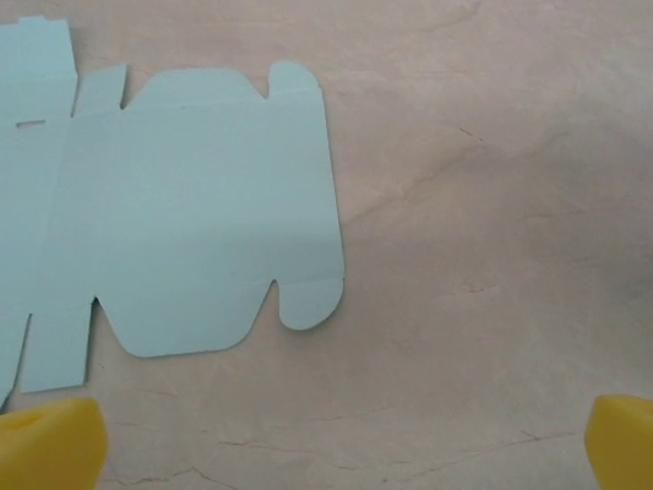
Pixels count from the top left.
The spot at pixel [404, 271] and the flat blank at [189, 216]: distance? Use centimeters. Estimated: 13.5 cm.
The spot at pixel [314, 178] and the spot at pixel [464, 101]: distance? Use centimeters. Estimated: 12.3 cm.
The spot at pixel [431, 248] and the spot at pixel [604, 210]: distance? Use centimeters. Estimated: 11.1 cm.
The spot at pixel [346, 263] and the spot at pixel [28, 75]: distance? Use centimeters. Estimated: 28.3 cm.
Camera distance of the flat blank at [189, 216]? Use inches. The flat blank at [189, 216] sits about 11.8 in away.
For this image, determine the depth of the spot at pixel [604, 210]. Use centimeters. It's 28.7 cm away.
